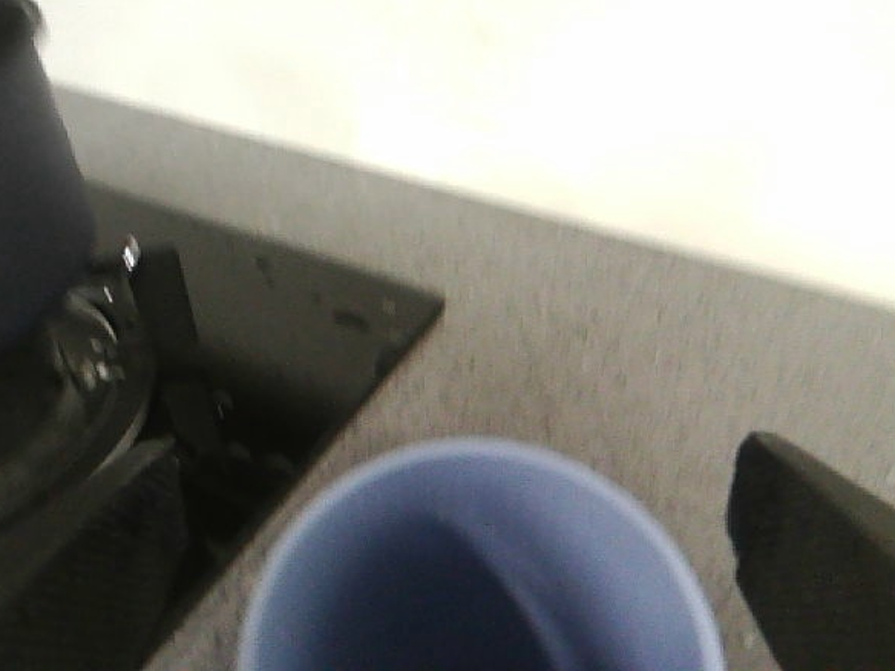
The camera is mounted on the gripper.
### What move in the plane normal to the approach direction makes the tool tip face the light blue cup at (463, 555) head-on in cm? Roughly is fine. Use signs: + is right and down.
+0, +5

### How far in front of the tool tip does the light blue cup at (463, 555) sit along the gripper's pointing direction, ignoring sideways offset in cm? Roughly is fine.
4

